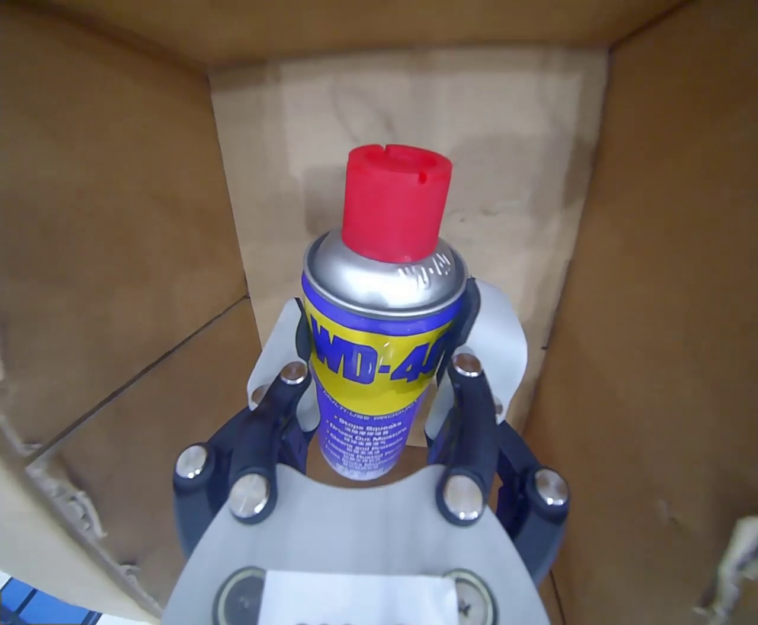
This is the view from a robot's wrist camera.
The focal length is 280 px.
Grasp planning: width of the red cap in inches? ~1.2 inches
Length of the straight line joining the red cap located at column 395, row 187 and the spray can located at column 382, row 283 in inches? ~1.1 inches
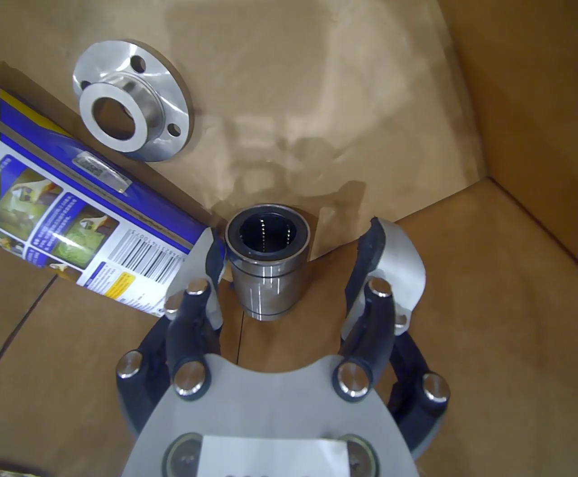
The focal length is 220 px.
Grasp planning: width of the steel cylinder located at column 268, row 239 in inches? ~1.7 inches
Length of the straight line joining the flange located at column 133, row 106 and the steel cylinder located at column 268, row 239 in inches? ~3.7 inches
